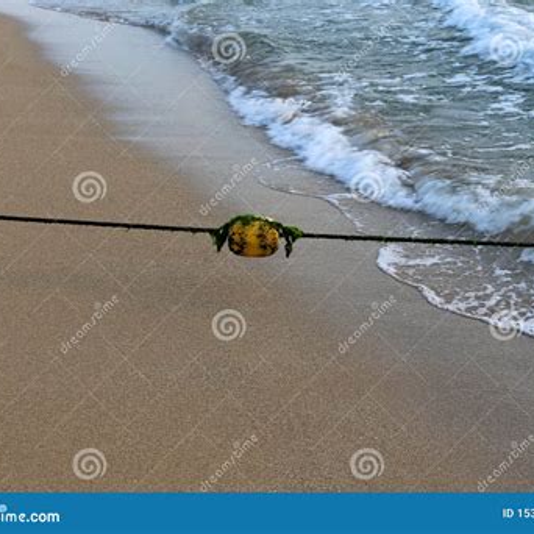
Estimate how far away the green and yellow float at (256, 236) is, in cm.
301.0
